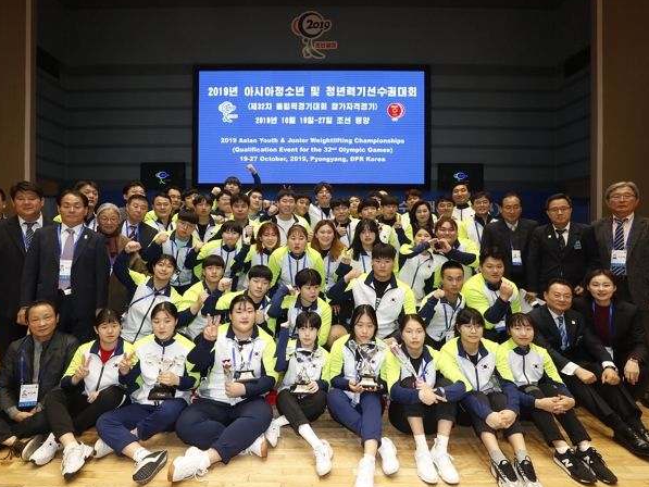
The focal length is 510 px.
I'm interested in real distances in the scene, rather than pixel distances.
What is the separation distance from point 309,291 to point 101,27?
9.10 meters

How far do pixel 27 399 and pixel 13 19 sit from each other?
845 centimetres

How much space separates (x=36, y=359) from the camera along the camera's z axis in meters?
3.42

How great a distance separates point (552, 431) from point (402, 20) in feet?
29.3

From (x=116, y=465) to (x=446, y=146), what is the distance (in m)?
8.87

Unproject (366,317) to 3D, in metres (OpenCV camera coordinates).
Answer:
(0.29, 0.51, 3.51)

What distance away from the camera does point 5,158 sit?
29.5 ft

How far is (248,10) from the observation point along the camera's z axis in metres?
10.1

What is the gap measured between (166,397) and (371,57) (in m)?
8.55

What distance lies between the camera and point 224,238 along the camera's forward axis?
14.8 feet

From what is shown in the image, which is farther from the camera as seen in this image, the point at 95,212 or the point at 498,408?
the point at 95,212

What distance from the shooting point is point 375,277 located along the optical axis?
13.7ft

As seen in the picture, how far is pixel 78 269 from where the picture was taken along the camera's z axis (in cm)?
370

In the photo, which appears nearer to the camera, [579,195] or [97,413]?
[97,413]

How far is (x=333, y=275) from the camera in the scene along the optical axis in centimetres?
468

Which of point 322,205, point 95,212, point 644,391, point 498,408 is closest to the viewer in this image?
point 498,408

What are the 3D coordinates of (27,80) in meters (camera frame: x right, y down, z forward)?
(-5.40, -2.96, 8.96)

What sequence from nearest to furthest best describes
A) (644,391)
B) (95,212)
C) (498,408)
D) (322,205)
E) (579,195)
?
(498,408) < (644,391) < (95,212) < (322,205) < (579,195)

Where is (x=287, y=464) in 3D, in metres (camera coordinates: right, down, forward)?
(-0.23, 1.37, 3.13)

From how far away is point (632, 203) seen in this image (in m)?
4.26

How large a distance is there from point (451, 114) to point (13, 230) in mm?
8560

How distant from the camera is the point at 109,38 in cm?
1018

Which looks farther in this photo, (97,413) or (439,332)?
(439,332)
